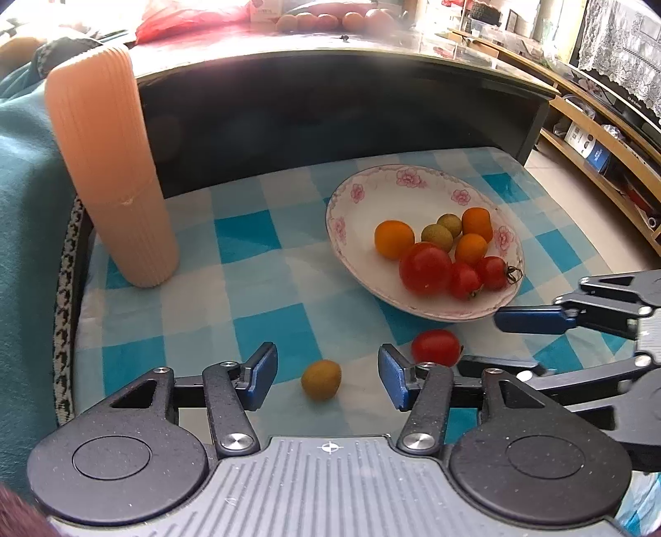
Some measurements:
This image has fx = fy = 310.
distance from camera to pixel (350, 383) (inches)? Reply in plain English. Pixel (350, 383) has a depth from the camera of 8.1 inches.
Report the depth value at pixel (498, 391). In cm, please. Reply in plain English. The camera sees pixel (498, 391) at a depth of 7.9 centimetres.
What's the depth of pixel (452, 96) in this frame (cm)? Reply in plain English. From where the picture was taken, pixel (452, 96) is about 31.1 centimetres away.
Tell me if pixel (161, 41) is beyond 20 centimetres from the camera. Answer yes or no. Yes.
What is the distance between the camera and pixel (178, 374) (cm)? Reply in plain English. Pixel (178, 374) has a depth from the camera of 19.4 centimetres.
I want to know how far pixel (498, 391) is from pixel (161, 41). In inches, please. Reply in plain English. A string stretched from pixel (498, 391) to pixel (161, 41) would measure 26.6 inches.
